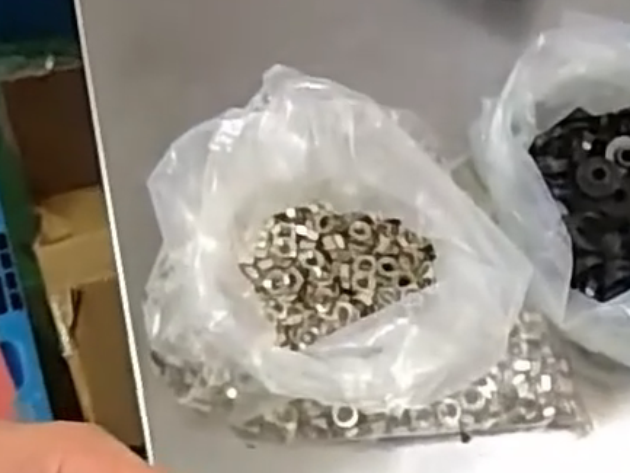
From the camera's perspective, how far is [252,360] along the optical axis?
327mm

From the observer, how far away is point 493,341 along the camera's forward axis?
31.9cm

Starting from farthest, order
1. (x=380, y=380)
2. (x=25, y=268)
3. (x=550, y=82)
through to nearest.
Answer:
1. (x=25, y=268)
2. (x=550, y=82)
3. (x=380, y=380)

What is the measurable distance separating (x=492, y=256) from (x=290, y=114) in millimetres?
92

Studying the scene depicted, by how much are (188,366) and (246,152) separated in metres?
0.084

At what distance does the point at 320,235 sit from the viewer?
1.293ft

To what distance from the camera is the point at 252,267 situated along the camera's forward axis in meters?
0.382

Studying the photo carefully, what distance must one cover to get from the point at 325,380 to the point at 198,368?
6.2cm

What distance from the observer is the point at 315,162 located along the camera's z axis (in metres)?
0.357

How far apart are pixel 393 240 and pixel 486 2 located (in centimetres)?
18.4

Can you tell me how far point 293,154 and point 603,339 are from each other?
137 millimetres

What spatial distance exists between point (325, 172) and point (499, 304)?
0.086 metres

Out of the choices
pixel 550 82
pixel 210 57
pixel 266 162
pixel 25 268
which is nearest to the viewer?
pixel 266 162

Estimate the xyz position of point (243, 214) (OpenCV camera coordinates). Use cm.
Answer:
(-2.8, -0.9, 37.4)

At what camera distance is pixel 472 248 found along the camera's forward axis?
0.338 metres

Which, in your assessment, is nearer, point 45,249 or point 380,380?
point 380,380

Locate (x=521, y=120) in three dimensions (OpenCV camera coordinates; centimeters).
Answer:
(8.8, -5.0, 39.9)

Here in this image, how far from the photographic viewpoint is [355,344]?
12.84 inches

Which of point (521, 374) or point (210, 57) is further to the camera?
point (210, 57)

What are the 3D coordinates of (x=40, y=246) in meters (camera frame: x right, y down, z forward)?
(-0.278, 0.010, 0.982)

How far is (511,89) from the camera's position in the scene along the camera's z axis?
386 mm

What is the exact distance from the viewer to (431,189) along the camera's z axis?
1.145 ft

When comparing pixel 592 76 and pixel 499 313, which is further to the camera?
pixel 592 76
